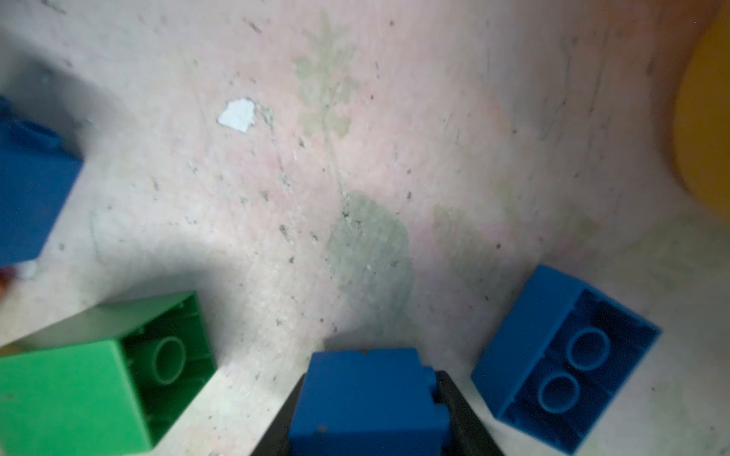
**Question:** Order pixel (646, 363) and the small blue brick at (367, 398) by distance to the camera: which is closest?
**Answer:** Should be the small blue brick at (367, 398).

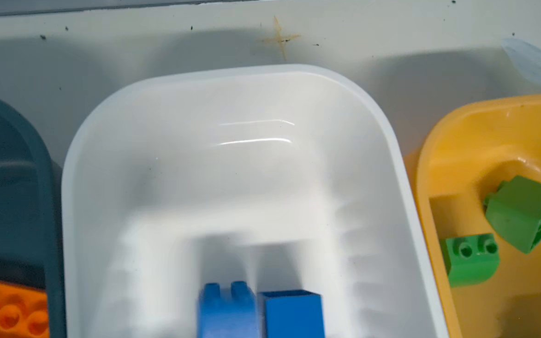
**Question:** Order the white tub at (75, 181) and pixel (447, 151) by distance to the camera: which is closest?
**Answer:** Should be the white tub at (75, 181).

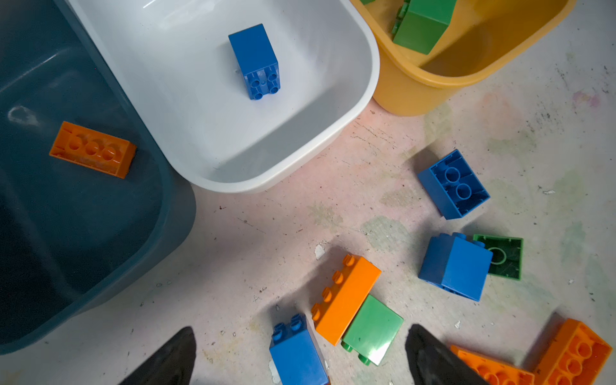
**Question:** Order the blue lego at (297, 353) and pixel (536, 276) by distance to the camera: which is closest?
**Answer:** Should be the blue lego at (297, 353).

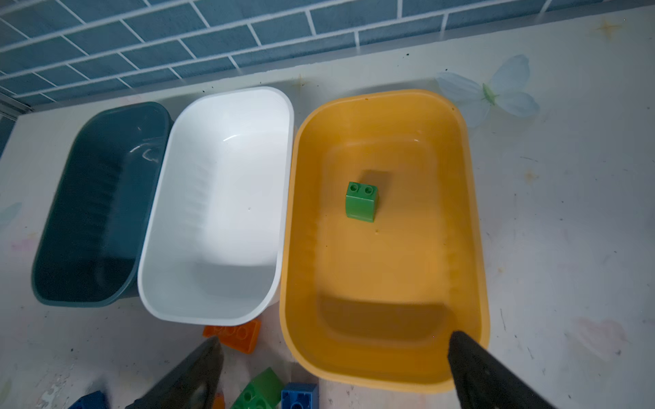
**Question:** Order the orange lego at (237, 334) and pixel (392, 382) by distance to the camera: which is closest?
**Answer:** Should be pixel (392, 382).

